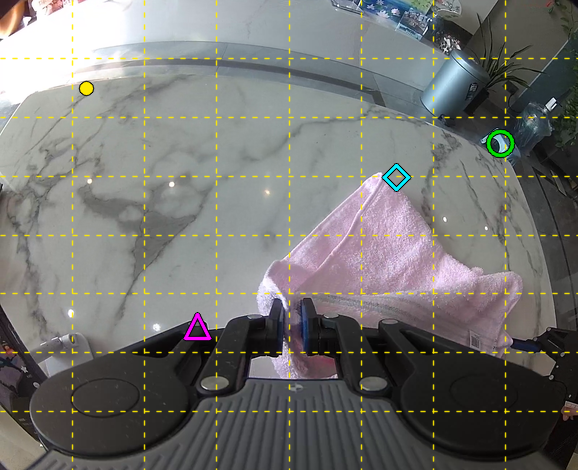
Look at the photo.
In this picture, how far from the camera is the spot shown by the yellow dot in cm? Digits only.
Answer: 31.1
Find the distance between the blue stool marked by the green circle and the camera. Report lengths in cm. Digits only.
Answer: 118.7
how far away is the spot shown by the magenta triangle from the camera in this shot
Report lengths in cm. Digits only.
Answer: 9.2
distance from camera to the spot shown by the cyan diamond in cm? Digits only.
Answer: 37.1
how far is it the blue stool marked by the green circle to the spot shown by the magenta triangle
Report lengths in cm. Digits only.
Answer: 179.7
